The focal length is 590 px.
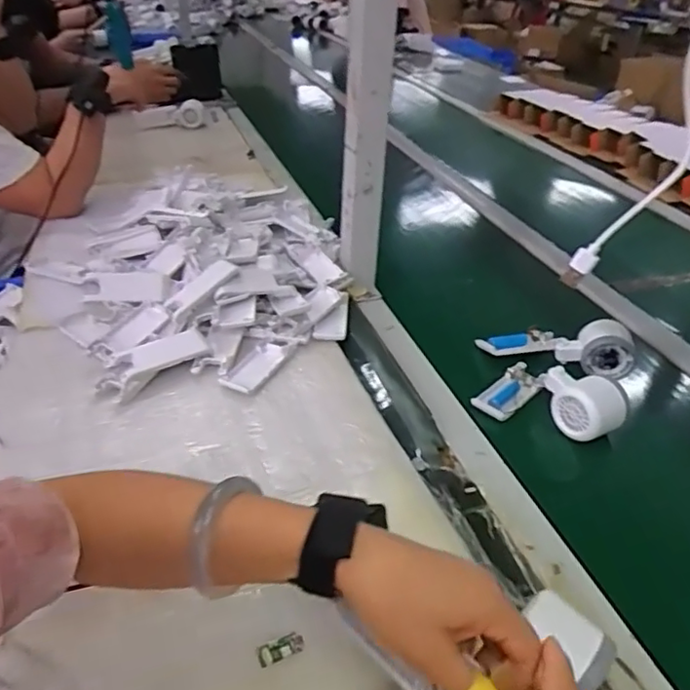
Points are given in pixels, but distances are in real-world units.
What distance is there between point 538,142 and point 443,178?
0.307 m

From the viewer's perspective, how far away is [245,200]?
977 millimetres

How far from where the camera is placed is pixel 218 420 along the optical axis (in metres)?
0.586

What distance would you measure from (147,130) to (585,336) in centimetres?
110.4

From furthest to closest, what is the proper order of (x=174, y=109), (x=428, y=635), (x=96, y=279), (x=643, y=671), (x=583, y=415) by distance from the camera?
(x=174, y=109), (x=96, y=279), (x=583, y=415), (x=643, y=671), (x=428, y=635)

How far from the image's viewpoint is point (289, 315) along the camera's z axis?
2.326ft

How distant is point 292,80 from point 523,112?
1165 millimetres

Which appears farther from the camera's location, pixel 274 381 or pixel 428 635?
pixel 274 381

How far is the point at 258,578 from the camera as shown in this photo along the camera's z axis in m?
0.356

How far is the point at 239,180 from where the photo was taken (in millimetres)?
1149

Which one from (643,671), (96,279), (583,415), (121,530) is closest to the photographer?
(121,530)

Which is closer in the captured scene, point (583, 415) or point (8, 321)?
point (583, 415)

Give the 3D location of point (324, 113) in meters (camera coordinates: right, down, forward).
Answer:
(-0.090, -0.998, 2.537)

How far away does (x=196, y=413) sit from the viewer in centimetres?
59.3

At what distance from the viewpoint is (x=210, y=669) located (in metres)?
0.385

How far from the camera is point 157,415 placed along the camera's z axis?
0.594m

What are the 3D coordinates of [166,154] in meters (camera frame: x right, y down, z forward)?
(-0.386, -0.411, 1.271)

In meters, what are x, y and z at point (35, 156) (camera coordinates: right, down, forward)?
(-0.474, -0.289, 0.902)

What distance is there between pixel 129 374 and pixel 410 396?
29.7cm

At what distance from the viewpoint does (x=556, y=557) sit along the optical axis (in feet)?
1.585

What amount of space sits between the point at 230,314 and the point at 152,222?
0.275 metres

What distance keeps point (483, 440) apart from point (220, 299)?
0.339 m

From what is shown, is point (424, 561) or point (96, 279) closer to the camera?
point (424, 561)
